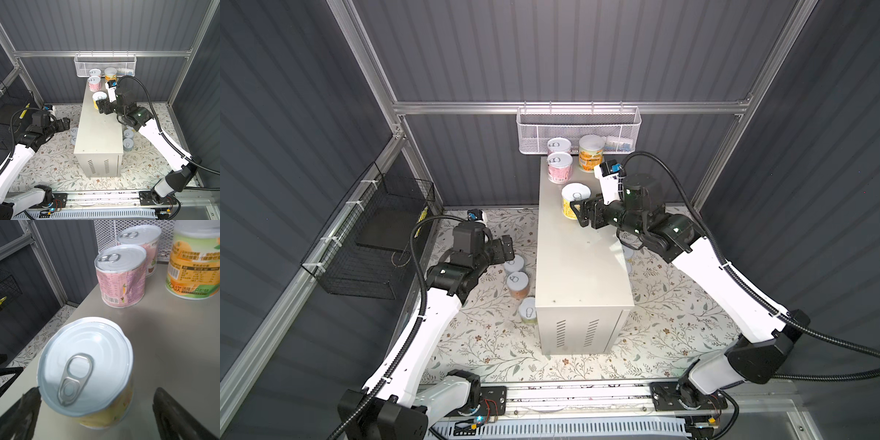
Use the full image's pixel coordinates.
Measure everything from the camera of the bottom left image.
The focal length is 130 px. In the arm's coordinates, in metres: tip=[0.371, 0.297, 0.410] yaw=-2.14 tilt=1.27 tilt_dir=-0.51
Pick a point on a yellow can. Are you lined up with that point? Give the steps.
Yellow can: pixel (87, 360)
Spot straight below the gripper: (95, 395)
Gap right in the image ≈ -0.004 m
Gap up in the image ≈ 0.019 m
Image right, in the arm's axes = (cos(yaw), sin(yaw)) = (cos(-2.14), sin(-2.14)) = (-0.539, -0.842)
Image up, in the arm's axes = (-sin(yaw), cos(yaw)) = (0.842, -0.539)
Move = gap right × image right + gap up × image up = -0.004 × (-0.539, -0.842) + 0.019 × (0.842, -0.539) = (0.018, -0.007) m
Target = tip + move = (0.371, 0.297) + (0.018, -0.007) = (0.389, 0.290) m
Length of the move = √(0.018² + (-0.007)²) = 0.019 m
Lined up (within 0.02 m)? 0.019 < 0.02, so yes
